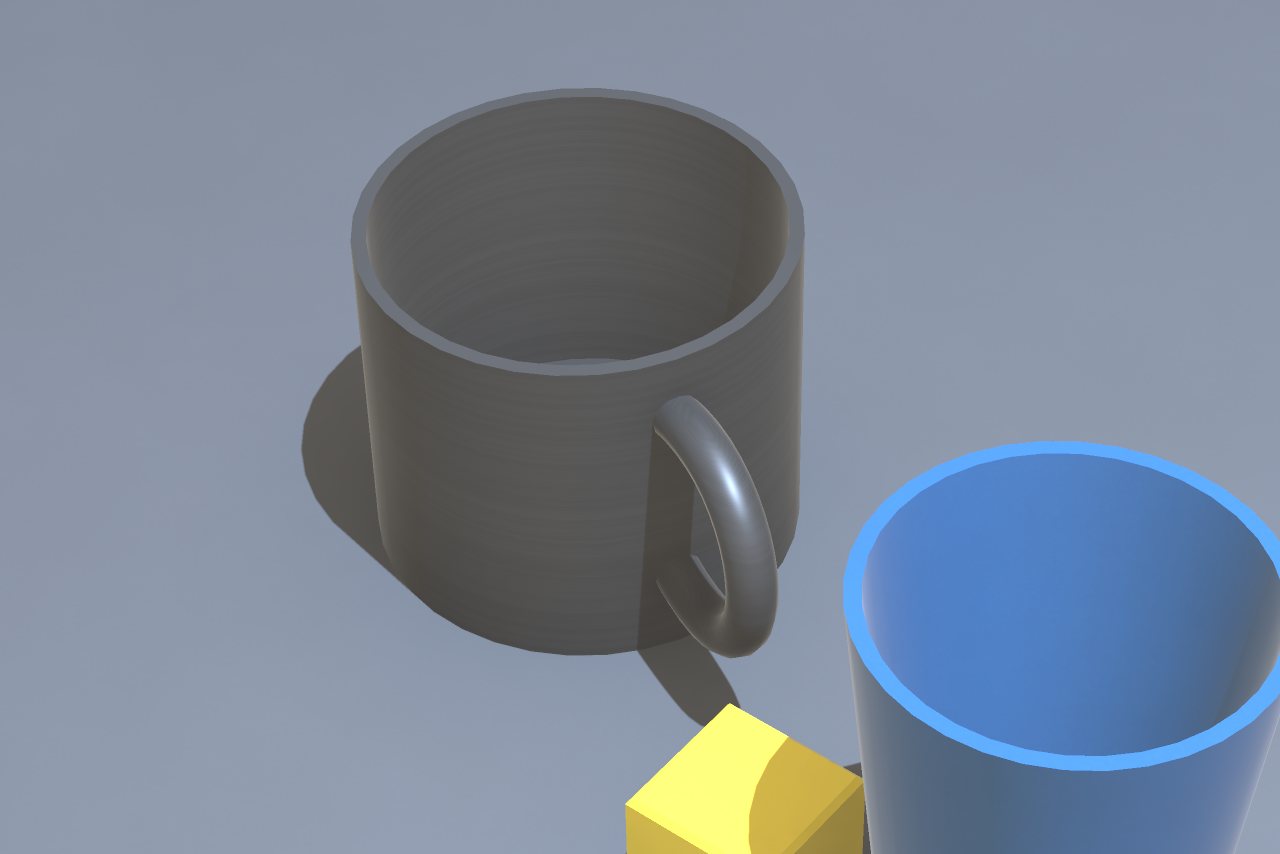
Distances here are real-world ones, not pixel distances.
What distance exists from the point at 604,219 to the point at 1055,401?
0.107m

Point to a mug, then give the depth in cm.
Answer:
[597, 451], 62.7 cm

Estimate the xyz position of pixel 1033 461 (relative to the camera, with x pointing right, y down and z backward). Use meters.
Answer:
(0.066, 0.006, -0.550)

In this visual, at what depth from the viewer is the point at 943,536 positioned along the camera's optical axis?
1.812 ft

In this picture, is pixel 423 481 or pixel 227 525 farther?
pixel 227 525

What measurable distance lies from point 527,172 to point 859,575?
186 mm

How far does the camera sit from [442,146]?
2.203 ft

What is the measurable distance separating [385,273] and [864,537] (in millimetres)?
168

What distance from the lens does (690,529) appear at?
0.648 meters

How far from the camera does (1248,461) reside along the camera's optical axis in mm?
703

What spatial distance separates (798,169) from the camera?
780 mm

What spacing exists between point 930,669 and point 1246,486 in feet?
0.507

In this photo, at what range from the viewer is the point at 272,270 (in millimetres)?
756

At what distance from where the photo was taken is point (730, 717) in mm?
610

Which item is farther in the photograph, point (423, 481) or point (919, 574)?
point (423, 481)

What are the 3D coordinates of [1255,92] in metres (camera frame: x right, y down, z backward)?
(0.149, -0.081, -0.798)

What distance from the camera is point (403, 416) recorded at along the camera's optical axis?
64.3 cm
